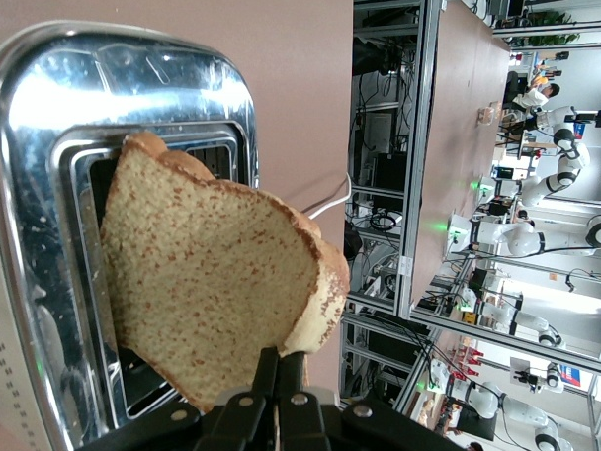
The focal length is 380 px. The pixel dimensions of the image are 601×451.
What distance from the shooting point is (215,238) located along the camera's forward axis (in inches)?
6.79

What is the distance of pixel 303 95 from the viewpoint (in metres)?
0.617

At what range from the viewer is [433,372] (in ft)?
7.513

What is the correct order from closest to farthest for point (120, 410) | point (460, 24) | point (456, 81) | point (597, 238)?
point (120, 410)
point (460, 24)
point (456, 81)
point (597, 238)

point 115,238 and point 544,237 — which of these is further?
point 544,237

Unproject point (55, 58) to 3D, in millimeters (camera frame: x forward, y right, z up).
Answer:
(146, -93, 63)

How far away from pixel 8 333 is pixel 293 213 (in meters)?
0.134

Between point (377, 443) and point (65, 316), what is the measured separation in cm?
14.0

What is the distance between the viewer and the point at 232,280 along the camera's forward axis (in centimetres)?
17.0

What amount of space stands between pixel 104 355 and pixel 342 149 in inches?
25.47

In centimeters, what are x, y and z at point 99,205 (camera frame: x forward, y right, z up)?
(17.8, -9.3, 0.9)

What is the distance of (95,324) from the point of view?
7.00 inches

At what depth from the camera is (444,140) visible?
156.6 cm

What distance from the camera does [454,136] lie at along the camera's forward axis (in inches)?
67.34

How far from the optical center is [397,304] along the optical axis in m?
1.596

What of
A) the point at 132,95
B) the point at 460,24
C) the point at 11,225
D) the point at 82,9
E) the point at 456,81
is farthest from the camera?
the point at 456,81

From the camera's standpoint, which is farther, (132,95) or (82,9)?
(82,9)

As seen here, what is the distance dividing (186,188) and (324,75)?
55.2 centimetres

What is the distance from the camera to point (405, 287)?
1.549 m

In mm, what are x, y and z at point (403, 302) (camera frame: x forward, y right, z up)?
(1577, 429, -318)

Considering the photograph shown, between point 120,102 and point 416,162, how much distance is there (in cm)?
131.1

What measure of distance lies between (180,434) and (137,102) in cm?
14.0
